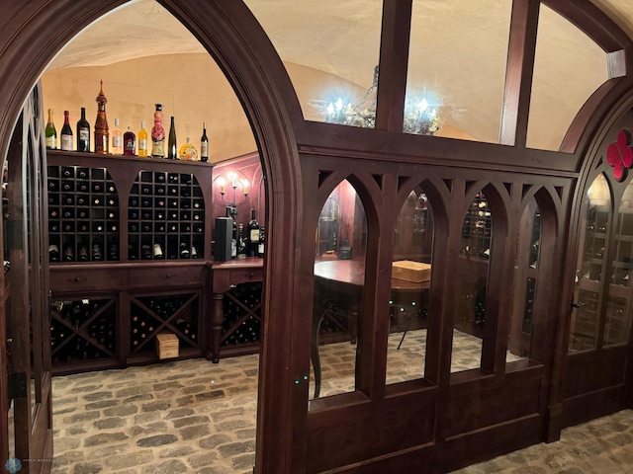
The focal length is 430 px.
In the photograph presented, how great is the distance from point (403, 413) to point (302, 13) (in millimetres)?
2744

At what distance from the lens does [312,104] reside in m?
2.45

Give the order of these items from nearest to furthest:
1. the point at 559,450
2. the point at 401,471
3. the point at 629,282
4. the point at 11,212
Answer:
the point at 11,212, the point at 401,471, the point at 559,450, the point at 629,282

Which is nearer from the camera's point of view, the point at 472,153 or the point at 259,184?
the point at 472,153

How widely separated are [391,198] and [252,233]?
2.60 metres

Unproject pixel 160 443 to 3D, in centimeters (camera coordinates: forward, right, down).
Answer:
(275, -100, 134)

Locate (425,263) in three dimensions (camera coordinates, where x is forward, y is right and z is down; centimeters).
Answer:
(347, 89, 21)

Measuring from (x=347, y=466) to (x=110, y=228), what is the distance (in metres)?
2.91

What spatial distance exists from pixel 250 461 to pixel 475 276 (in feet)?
10.3

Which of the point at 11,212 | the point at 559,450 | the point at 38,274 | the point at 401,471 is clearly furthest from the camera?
the point at 559,450

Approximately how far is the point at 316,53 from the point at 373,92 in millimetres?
1219

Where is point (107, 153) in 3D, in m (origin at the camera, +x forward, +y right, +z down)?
(3.78, -1.85, -0.74)

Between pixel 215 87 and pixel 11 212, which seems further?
pixel 215 87

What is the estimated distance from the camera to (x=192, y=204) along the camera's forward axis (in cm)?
411

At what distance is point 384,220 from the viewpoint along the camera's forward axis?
7.30 ft

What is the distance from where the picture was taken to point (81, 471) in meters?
2.44

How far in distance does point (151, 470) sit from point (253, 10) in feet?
9.94

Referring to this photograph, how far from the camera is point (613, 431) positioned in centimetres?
312

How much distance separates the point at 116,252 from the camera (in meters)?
3.88

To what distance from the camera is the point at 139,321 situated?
13.3 ft

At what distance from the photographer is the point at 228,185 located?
4.73m

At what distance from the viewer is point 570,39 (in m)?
3.06

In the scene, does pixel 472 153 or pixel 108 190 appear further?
pixel 108 190
